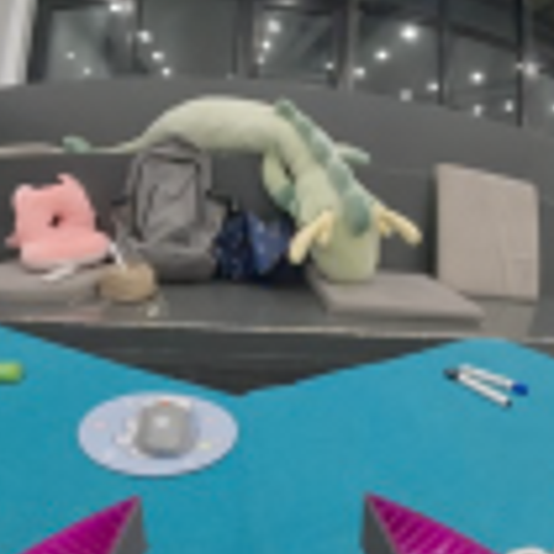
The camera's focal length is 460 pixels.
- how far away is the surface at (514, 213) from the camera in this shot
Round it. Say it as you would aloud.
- five feet
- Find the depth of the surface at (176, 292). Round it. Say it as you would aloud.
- four feet
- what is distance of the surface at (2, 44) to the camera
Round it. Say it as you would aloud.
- seven feet
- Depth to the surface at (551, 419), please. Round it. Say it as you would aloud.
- two feet
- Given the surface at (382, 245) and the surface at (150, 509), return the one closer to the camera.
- the surface at (150, 509)
